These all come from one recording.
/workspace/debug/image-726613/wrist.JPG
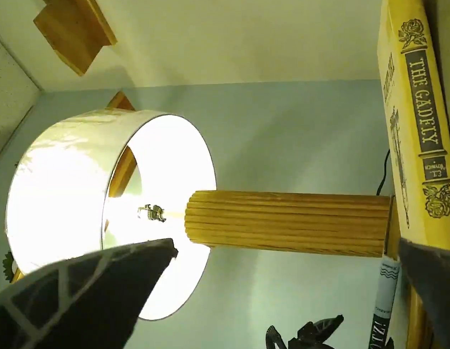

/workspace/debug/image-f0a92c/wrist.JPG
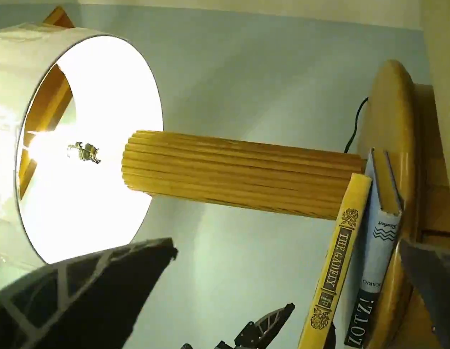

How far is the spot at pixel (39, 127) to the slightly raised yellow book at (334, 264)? approx. 1150 mm
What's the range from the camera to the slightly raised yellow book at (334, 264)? approx. 367 mm
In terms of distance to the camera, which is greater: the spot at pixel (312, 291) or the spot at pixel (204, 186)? the spot at pixel (312, 291)
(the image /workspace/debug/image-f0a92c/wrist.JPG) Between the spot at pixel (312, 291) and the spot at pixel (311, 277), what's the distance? approx. 33 mm
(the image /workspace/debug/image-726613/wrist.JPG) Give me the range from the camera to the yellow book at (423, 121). approx. 194 mm
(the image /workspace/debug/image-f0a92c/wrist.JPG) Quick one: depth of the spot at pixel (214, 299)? approx. 891 mm
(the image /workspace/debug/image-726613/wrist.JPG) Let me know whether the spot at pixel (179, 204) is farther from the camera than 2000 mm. no
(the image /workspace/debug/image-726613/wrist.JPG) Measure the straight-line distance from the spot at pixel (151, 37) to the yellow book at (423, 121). approx. 1467 mm
